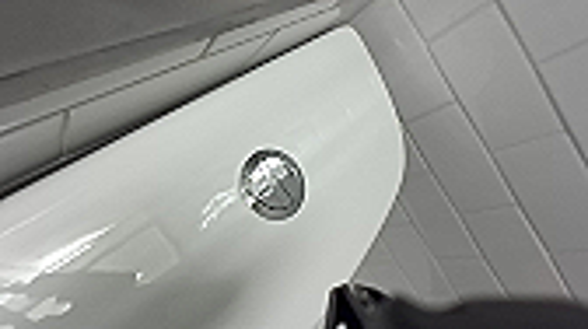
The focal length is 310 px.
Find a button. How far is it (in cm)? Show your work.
Position in the image: (271, 183)
Edges: (271, 148), (271, 218)
Apparent size = 218 − 148 = 70 px
Physical size ≈ 5.7 cm
Depth = focal length × physical size ÷ apparent size = 310 × 5.7 ÷ 70 = 25.2 cm
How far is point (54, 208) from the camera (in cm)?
16.7
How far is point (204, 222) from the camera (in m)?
0.212
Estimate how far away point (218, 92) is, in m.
0.244
